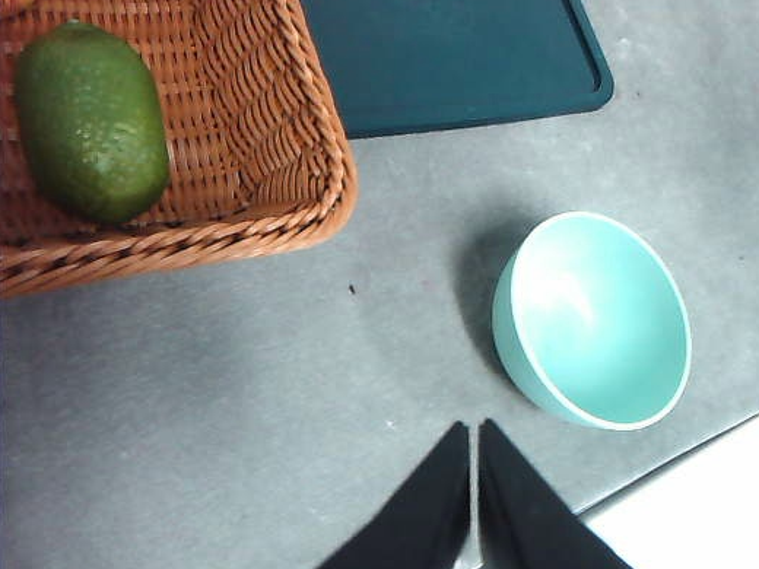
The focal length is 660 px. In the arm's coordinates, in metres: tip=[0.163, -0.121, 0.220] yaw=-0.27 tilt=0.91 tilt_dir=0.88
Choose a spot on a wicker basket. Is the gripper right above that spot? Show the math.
Wicker basket: at (275, 105)
Going straight down, the gripper lands at: (259, 533)
Error right in the image ≈ -0.027 m, after correcting for the viewing angle (in raw pixels, the point is right of the landing spot)
Error up in the image ≈ 0.184 m
Image right, in the arm's axes = (cos(yaw), sin(yaw)) = (cos(-0.27), sin(-0.27)) = (0.964, -0.267)
Image up, in the arm's axes = (-sin(yaw), cos(yaw)) = (0.267, 0.964)
Move = error right * image right + error up * image up = -0.027 * (0.964, -0.267) + 0.184 * (0.267, 0.964) = (0.023, 0.185) m
Target = tip + move = (0.163, -0.121) + (0.023, 0.185) = (0.186, 0.064) m
Length of the move = sqrt(0.023^2 + 0.185^2) = 0.186 m
Lined up (within 0.02 m)? 0.186 >= 0.02, so no
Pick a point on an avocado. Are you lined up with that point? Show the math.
Avocado: at (89, 120)
Going straight down, the gripper lands at: (259, 533)
Error right in the image ≈ -0.093 m
Error up in the image ≈ 0.135 m
Image right, in the arm's axes = (cos(yaw), sin(yaw)) = (cos(-0.27), sin(-0.27)) = (0.964, -0.267)
Image up, in the arm's axes = (-sin(yaw), cos(yaw)) = (0.267, 0.964)
Move = error right * image right + error up * image up = -0.093 * (0.964, -0.267) + 0.135 * (0.267, 0.964) = (-0.054, 0.155) m
Target = tip + move = (0.163, -0.121) + (-0.054, 0.155) = (0.109, 0.034) m
Length of the move = sqrt((-0.054)^2 + 0.155^2) = 0.164 m
Lined up (within 0.02 m)? 0.164 >= 0.02, so no
